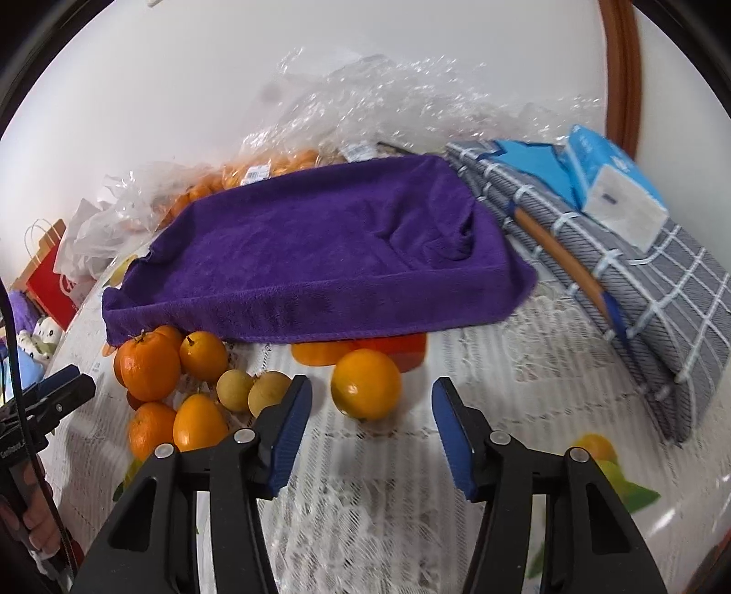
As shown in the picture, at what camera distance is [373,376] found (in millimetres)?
122

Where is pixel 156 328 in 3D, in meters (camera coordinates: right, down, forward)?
(-0.171, 0.014, 0.175)

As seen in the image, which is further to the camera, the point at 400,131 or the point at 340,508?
the point at 400,131

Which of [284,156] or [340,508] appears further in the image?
[284,156]

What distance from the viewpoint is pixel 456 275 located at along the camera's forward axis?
0.143m

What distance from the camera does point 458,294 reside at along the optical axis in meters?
0.148

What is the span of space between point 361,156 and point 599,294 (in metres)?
0.305

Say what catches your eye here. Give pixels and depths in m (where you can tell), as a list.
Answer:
- purple towel (320, 255): 0.223 m
- single orange (366, 384): 0.120 m
- blue tissue pack (612, 182)
- folded grey checked cloth (640, 273)

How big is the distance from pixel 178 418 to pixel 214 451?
0.079 metres

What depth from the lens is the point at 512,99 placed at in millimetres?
318

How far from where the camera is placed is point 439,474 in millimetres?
110

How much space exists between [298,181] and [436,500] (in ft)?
1.071

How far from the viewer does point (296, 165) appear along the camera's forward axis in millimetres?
344

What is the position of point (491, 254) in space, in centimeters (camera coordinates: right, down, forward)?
(7.2, -3.4, 15.6)

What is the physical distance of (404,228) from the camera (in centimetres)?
22.8

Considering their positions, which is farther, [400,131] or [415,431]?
[400,131]

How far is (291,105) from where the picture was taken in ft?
1.156

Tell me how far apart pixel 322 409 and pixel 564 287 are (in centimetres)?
17.9
